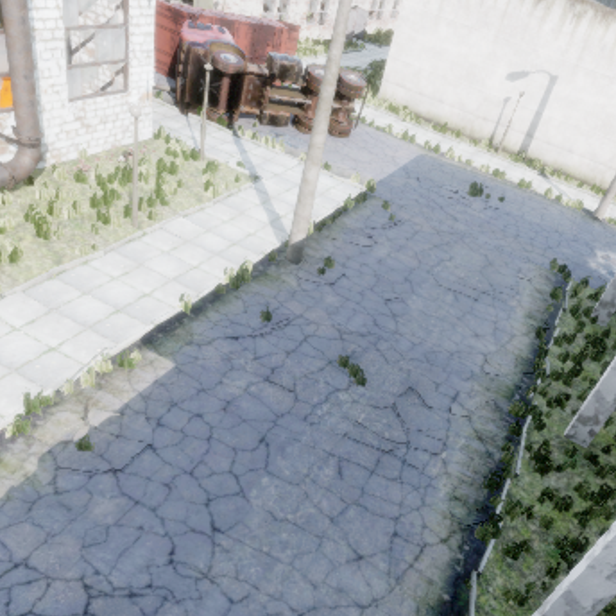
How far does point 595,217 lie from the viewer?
27.9 metres

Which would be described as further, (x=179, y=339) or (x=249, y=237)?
(x=249, y=237)

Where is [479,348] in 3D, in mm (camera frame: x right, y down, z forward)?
(5024, 1232, 16305)

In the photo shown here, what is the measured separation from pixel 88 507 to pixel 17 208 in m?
10.8

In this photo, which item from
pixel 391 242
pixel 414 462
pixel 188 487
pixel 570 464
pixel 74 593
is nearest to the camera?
pixel 74 593

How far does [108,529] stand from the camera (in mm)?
9484

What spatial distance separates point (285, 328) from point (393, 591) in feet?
25.0

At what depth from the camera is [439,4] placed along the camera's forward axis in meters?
33.1

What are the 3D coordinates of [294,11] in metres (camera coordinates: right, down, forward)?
(-0.67, -20.49, 43.64)

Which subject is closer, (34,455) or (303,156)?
(34,455)

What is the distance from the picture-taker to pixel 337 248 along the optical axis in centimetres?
1966

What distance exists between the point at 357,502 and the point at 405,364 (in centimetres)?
499

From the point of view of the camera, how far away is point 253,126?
1093 inches

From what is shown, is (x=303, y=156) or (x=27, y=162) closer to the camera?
(x=27, y=162)

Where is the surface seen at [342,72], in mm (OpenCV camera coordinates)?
(1785, -10726, 28247)

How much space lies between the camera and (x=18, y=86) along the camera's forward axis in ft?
55.3

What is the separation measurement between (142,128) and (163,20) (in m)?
9.28

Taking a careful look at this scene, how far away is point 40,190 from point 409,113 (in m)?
23.7

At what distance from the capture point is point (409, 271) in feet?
63.5

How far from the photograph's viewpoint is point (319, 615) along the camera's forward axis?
8786 millimetres

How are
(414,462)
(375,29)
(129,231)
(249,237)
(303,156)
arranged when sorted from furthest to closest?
(375,29), (303,156), (249,237), (129,231), (414,462)

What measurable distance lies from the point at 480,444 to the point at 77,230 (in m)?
12.5

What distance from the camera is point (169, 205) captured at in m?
19.5
